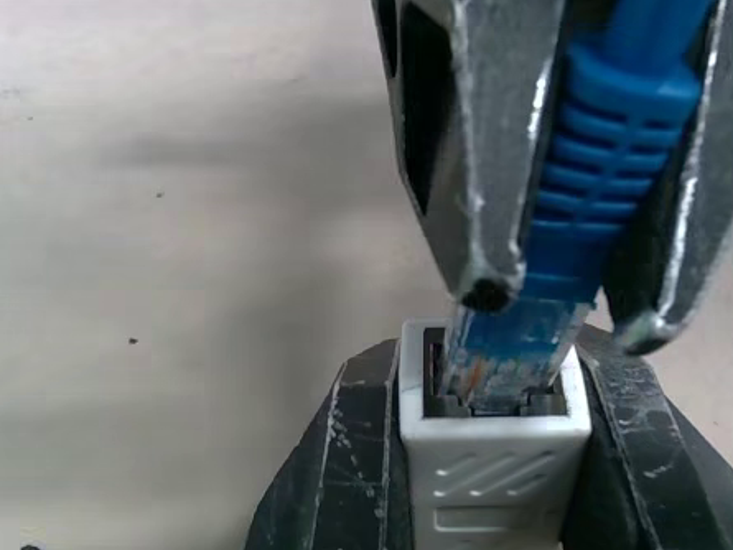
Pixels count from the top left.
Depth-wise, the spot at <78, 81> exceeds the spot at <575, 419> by 13.0 cm.
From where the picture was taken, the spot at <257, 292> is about 12.7 cm away.
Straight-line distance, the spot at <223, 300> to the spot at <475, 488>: 6.9 cm.
